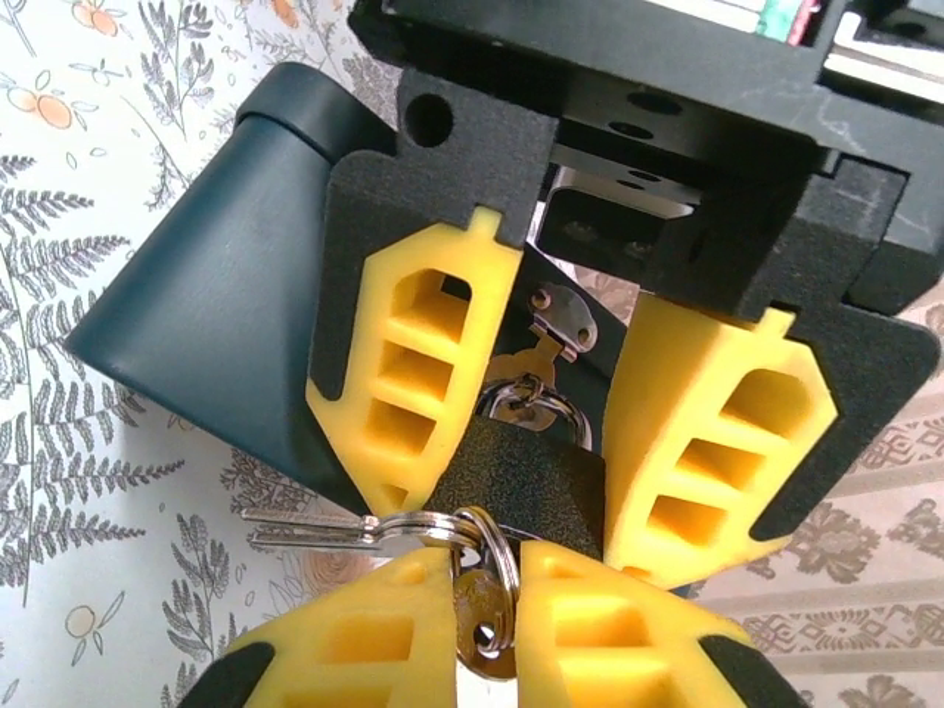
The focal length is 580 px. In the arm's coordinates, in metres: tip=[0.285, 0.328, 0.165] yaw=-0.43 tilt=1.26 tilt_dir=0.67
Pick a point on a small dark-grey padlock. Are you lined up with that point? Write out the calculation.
Small dark-grey padlock: pixel (519, 459)
Spot straight below the gripper: (64, 646)
Gap right in the picture ~ 0.002 m
Gap up in the picture ~ 0.018 m
Picture right, in the arm's axes = (cos(yaw), sin(yaw)) = (cos(-0.43), sin(-0.43)) = (0.909, -0.417)
Picture up, in the arm's axes = (-sin(yaw), cos(yaw)) = (0.417, 0.909)
Move = gap right * picture right + gap up * picture up = 0.002 * (0.909, -0.417) + 0.018 * (0.417, 0.909) = (0.009, 0.016) m
New position = tip + move = (0.285, 0.328) + (0.009, 0.016) = (0.294, 0.344) m
Length of the move = sqrt(0.009**2 + 0.016**2) = 0.018 m
Lined up (within 0.02 m)? 0.018 < 0.02, so yes
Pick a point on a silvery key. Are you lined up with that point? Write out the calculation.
Silvery key: pixel (486, 633)
Spot straight below the gripper: (64, 646)
Gap right in the picture ~ -0.007 m (measured in the arm's xy plane; from this camera angle, the point appears right of the landing spot)
Gap up in the picture ~ -0.010 m (measured in the arm's xy plane; from this camera angle, the point appears above the landing spot)
Picture right, in the arm's axes = (cos(yaw), sin(yaw)) = (cos(-0.43), sin(-0.43)) = (0.909, -0.417)
Picture up, in the arm's axes = (-sin(yaw), cos(yaw)) = (0.417, 0.909)
Move = gap right * picture right + gap up * picture up = -0.007 * (0.909, -0.417) + (-0.010) * (0.417, 0.909) = (-0.011, -0.006) m
New position = tip + move = (0.285, 0.328) + (-0.011, -0.006) = (0.274, 0.322) m
Length of the move = sqrt((-0.011)**2 + (-0.006)**2) = 0.013 m
Lined up (within 0.02 m)? 0.013 < 0.02, so yes
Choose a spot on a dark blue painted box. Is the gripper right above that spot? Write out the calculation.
Dark blue painted box: pixel (221, 295)
Spot straight below the gripper: (64, 646)
Gap right in the picture ~ -0.041 m (measured in the arm's xy plane; from this camera angle, the point appears right of the landing spot)
Gap up in the picture ~ 0.045 m
Picture right, in the arm's axes = (cos(yaw), sin(yaw)) = (cos(-0.43), sin(-0.43)) = (0.909, -0.417)
Picture up, in the arm's axes = (-sin(yaw), cos(yaw)) = (0.417, 0.909)
Move = gap right * picture right + gap up * picture up = -0.041 * (0.909, -0.417) + 0.045 * (0.417, 0.909) = (-0.019, 0.058) m
New position = tip + move = (0.285, 0.328) + (-0.019, 0.058) = (0.266, 0.386) m
Length of the move = sqrt((-0.019)**2 + 0.058**2) = 0.061 m
Lined up (within 0.02 m)? 0.061 >= 0.02, so no
